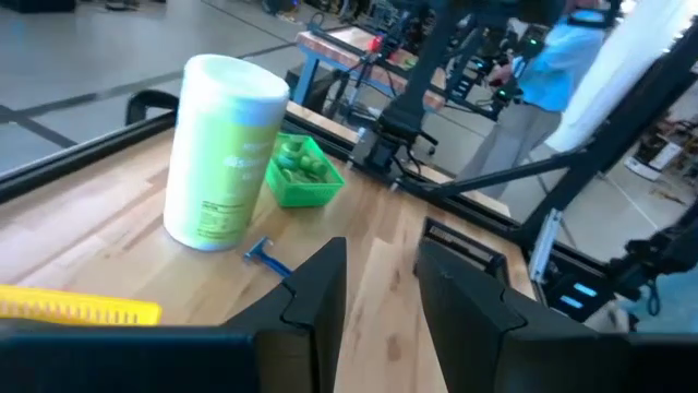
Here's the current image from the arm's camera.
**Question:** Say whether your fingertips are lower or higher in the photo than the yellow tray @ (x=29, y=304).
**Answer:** In the photo, the fingertips appear higher than the yellow tray @ (x=29, y=304).

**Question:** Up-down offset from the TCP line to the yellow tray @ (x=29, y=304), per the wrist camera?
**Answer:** 11.6 cm down in the tool frame.

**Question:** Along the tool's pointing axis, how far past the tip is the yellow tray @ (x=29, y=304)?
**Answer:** 13.3 cm from the fingertips.

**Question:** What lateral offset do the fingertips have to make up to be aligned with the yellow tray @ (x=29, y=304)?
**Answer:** Looks like 26.3 cm to the left.

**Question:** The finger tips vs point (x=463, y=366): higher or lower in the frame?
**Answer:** The finger tips are higher in the frame.

